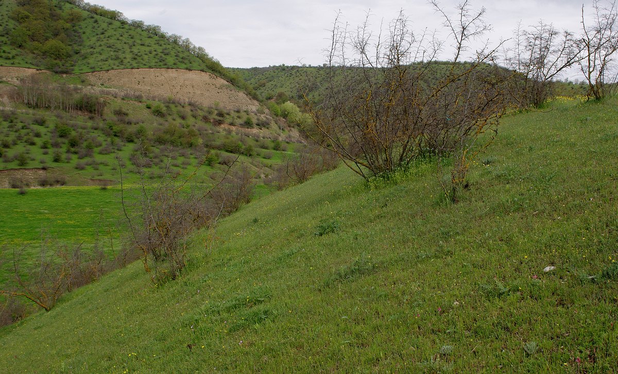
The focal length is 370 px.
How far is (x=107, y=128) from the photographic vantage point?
57.9 meters

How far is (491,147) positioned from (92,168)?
4891 centimetres

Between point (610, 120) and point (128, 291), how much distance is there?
13918 millimetres

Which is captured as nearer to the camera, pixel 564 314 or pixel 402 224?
pixel 564 314

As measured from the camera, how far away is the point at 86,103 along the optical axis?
6612 centimetres

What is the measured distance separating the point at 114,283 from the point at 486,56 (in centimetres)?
1414

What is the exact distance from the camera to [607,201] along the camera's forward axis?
17.0 feet

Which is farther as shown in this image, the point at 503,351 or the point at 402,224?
the point at 402,224

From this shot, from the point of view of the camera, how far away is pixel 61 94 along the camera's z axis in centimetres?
6494

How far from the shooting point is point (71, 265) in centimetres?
2047

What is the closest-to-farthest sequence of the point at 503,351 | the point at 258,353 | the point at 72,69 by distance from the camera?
the point at 503,351
the point at 258,353
the point at 72,69

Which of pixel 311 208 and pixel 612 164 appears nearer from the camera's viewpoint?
pixel 612 164

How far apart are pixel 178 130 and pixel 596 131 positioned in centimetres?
6039

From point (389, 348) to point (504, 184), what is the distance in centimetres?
485

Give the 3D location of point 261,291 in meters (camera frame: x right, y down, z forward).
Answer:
(-0.80, 1.78, 6.29)

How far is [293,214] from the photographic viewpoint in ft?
38.7

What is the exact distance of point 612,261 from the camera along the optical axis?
3.94m

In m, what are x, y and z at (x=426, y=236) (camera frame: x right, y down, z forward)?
(1.96, 0.84, 6.22)

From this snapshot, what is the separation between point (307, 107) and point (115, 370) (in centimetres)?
824

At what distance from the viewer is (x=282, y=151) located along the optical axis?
66.1 metres

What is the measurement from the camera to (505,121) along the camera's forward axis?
1656cm

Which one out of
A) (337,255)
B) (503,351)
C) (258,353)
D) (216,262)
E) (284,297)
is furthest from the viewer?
(216,262)

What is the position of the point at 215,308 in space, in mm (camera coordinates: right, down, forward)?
(-1577, 2051, 6270)
